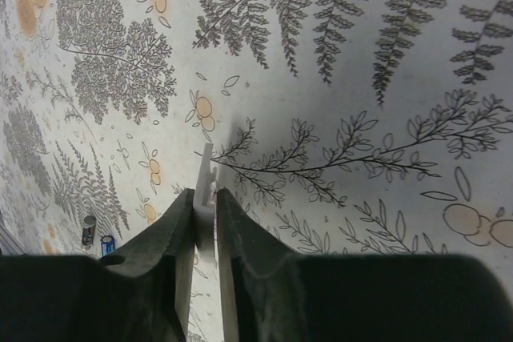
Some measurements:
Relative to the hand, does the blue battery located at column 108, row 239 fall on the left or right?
left

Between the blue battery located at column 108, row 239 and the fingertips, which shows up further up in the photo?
the fingertips

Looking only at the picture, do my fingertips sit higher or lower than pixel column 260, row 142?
lower

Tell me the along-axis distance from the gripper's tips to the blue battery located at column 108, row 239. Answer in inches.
1.8 inches

